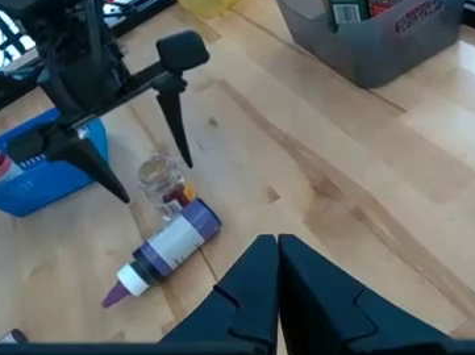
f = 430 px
**Question:** If the robot picked up the grey bin seen at <375, 47>, would it need to carry it left or right to reach the small jar seen at <169, 191>?
**Answer:** left

**Question:** From the camera's view, to reach the grey bin seen at <375, 47>, which way must the purple-capped bottle seen at <165, 250> travel horizontally?
**Answer:** right

**Question:** Is the purple-capped bottle seen at <165, 250> wider than 51mm across? Yes or no?
**Answer:** no

**Question:** To drag the purple-capped bottle seen at <165, 250> across to the small jar seen at <169, 191>, does it go up or down in the image?
**Answer:** up

**Question:** with the purple-capped bottle seen at <165, 250> as reference, is the grey bin seen at <375, 47> up or down in the image
**Answer:** up

